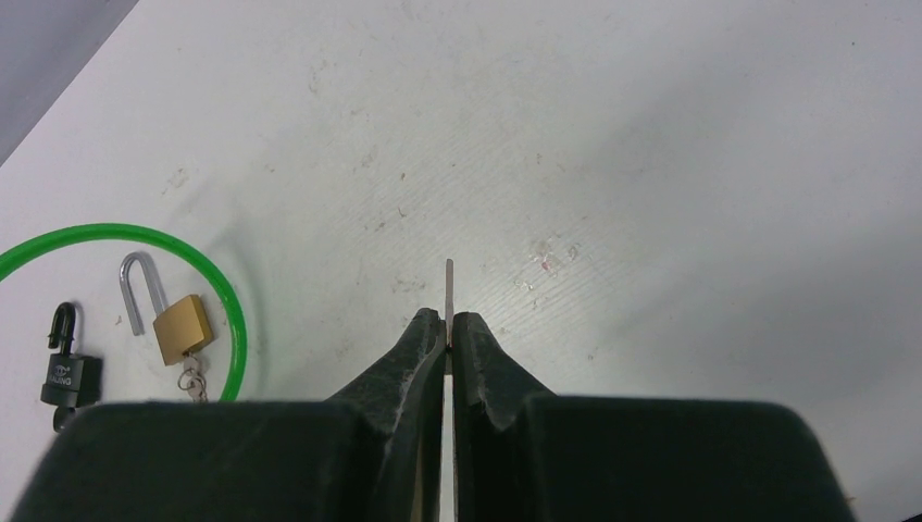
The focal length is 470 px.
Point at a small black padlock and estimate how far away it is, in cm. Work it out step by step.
Pixel: (72, 390)
Edges: (53, 354), (101, 361)
Span in the image = √((101 - 53)² + (361 - 354)²) = 49 px
Actual span ≈ 4.7 cm
Distance = focal length · actual span / span in the image = 470 · 4.7 / 49 = 45.1 cm
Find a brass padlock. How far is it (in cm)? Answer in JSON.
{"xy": [181, 323], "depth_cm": 42.5}
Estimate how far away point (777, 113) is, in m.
0.275
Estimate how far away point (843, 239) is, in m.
0.260
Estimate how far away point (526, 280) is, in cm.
32.5
